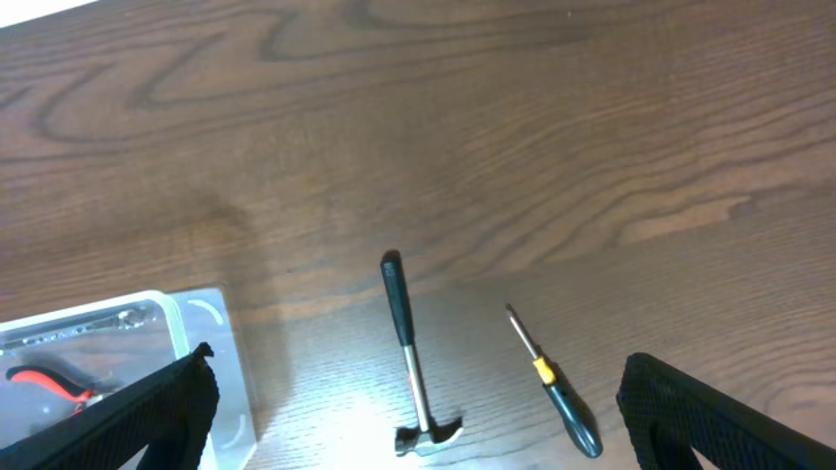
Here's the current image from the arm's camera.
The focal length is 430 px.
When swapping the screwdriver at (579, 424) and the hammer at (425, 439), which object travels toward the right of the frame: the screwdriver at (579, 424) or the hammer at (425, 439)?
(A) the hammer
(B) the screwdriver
A
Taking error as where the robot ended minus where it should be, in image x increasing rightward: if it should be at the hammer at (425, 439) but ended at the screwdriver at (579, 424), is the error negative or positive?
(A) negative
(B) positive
B
